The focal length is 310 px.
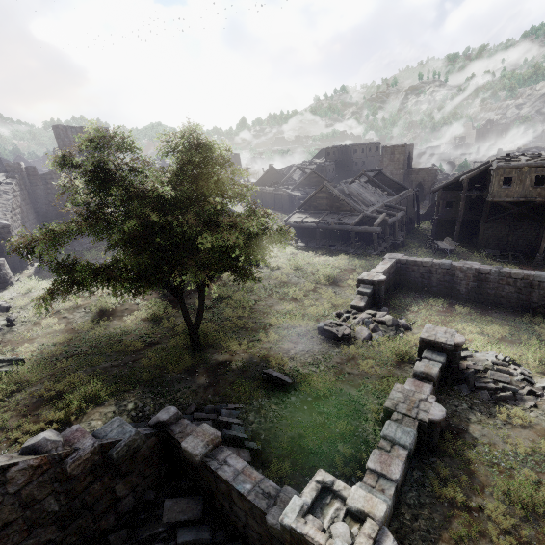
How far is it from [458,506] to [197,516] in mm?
6524

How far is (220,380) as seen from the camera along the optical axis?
493 inches

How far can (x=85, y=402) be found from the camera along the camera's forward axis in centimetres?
1152

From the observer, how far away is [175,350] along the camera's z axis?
1440 centimetres

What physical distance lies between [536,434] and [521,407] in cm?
158

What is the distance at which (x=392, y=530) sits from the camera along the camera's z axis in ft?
23.4

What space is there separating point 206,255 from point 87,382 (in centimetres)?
733

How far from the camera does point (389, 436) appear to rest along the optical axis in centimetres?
824

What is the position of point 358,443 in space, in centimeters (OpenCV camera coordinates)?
(282, 559, 971)

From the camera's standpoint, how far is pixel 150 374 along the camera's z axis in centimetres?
1304

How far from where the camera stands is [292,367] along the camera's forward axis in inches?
534

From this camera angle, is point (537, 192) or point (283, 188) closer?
point (537, 192)

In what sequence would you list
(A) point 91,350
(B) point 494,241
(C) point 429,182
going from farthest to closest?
(C) point 429,182
(B) point 494,241
(A) point 91,350

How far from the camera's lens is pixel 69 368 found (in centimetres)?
1380

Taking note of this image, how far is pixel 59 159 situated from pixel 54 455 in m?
9.69

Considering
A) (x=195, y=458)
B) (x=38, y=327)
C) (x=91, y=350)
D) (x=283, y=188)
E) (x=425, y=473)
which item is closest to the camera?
(x=195, y=458)

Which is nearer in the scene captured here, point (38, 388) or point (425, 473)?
point (425, 473)

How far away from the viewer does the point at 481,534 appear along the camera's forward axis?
674 cm

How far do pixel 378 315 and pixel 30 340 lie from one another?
18592 millimetres

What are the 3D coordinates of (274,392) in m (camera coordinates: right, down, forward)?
(0.11, 4.73, 11.91)

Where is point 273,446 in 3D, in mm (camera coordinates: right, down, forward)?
(56, 5615, 9689)

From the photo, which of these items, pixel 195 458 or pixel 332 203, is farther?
pixel 332 203

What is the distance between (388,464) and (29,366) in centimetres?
1514
